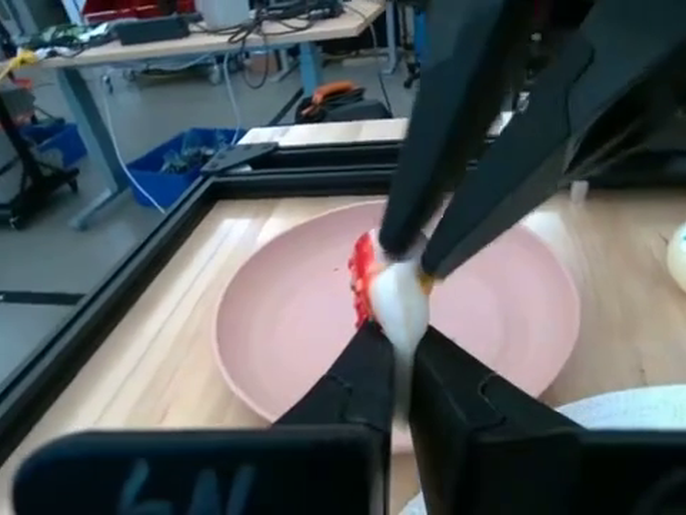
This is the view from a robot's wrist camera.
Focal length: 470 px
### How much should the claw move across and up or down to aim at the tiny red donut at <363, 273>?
Left 0.8 centimetres / up 1.8 centimetres.

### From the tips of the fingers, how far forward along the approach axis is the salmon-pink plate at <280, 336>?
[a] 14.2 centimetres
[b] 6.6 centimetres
[a]

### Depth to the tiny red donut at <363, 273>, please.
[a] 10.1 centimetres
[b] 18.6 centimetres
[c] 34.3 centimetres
[a]

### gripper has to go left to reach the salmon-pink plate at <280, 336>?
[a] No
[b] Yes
[b]

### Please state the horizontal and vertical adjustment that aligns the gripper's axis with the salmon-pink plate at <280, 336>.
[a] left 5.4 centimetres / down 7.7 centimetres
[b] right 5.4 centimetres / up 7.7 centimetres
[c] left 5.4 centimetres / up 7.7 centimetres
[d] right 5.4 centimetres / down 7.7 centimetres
[a]

